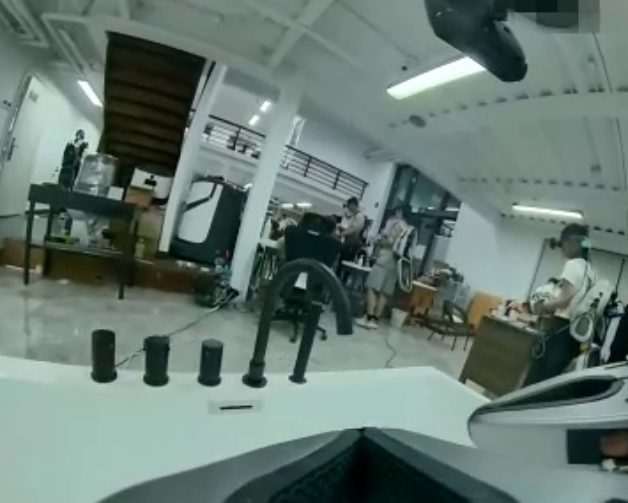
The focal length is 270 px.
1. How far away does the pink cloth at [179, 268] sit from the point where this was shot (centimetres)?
I can't spot any pink cloth.
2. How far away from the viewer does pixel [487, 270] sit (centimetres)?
I'd say 426cm.
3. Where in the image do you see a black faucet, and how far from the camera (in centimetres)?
[260, 330], 52cm
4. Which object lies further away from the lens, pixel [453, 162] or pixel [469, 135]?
Pixel [453, 162].
